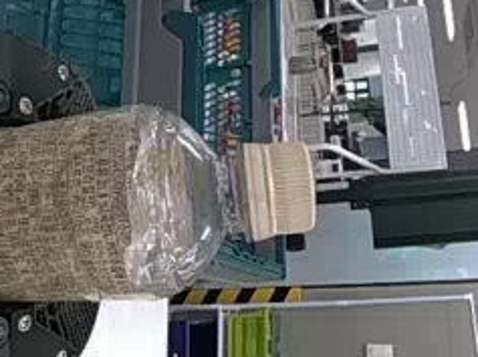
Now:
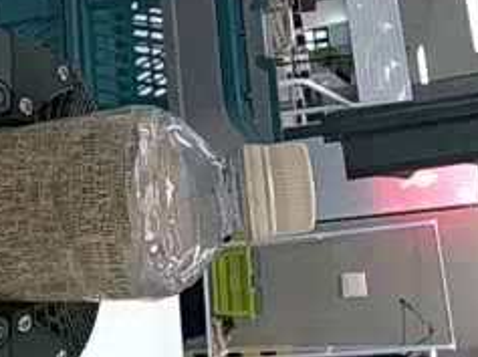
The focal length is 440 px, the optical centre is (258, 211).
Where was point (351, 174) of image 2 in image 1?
[379, 243]
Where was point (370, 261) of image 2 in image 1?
[398, 333]
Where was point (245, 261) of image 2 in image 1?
[263, 325]
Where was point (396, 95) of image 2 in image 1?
[429, 162]
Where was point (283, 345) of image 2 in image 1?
out of view
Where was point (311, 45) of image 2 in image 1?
[351, 95]
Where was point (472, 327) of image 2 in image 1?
out of view
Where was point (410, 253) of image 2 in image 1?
[443, 327]
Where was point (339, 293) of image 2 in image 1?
out of view
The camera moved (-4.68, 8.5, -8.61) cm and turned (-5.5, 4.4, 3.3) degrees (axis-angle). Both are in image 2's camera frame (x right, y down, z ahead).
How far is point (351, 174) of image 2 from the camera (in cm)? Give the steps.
In image 1: (379, 243)
Lens distortion: small
Corrected for the turn = (379, 243) rotated by (5.5, -4.4, -3.3) degrees = (344, 195)
Parallax in y = 195 - 174 = 21 px
Pixels from centre = 195 - 211 = -16 px
Depth = (focal length * move down - pixels from centre * move ahead) / parallax = (440 * 8.5 - (-16) * (-8.61)) / 21 = (3740 - 137.76) / 21 = 3602.24 / 21 = 171.5 cm
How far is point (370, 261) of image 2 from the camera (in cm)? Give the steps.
In image 1: (398, 333)
Lens distortion: small
Corrected for the turn = (398, 333) rotated by (5.5, -4.4, -3.3) degrees = (364, 280)
Parallax in y = 280 - 261 = 19 px
Pixels from centre = 280 - 211 = 69 px
Depth = (focal length * move down - pixels from centre * move ahead) / parallax = (440 * 8.5 - 69 * (-8.61)) / 19 = (3740 - (-594.09)) / 19 = 4334.09 / 19 = 228.1 cm
